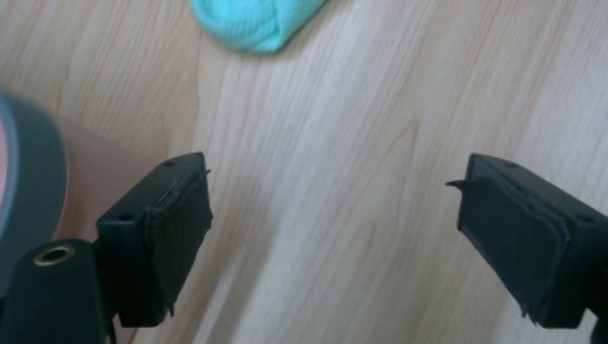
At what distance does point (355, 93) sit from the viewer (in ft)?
0.556

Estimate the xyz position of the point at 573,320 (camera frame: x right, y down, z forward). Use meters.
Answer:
(0.054, 0.030, 0.069)

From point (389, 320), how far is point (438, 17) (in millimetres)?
138

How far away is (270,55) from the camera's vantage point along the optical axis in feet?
0.621

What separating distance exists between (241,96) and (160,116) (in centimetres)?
5.3

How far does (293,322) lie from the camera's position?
15.9cm

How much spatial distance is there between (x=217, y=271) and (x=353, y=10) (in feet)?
0.486

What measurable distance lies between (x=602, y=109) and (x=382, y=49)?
92 millimetres

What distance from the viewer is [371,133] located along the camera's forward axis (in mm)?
163

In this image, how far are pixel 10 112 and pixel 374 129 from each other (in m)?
0.134

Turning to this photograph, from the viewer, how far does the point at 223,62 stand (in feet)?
0.652

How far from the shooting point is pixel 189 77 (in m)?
0.205

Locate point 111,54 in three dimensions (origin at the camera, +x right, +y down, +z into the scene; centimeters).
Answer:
(-12.4, -7.6, 23.0)

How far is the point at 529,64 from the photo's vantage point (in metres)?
0.146

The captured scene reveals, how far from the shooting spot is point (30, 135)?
110 millimetres

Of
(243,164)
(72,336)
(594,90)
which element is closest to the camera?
(72,336)

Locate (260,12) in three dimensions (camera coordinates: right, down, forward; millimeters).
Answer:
(-23, -84, 188)

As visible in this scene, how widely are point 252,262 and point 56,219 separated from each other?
85mm

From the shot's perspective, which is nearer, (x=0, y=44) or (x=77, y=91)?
(x=77, y=91)

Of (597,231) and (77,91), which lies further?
(77,91)

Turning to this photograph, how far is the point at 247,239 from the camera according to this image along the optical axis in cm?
17.4

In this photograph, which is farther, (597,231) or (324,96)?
(324,96)

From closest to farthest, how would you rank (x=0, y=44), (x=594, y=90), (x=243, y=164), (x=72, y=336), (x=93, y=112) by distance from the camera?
1. (x=72, y=336)
2. (x=594, y=90)
3. (x=243, y=164)
4. (x=93, y=112)
5. (x=0, y=44)
